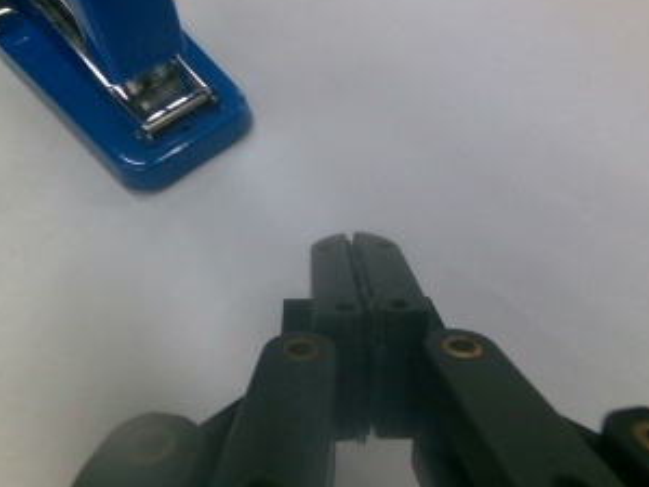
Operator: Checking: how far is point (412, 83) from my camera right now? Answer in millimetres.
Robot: Approx. 177 mm
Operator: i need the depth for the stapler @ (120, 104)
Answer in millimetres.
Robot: Approx. 141 mm
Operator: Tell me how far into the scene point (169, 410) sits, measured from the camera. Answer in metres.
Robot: Approx. 0.118 m
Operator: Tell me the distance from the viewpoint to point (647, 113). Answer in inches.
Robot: Approx. 7.0 in
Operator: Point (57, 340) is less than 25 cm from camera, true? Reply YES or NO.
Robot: YES
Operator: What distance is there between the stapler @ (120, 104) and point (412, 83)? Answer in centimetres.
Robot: Approx. 10.3 cm
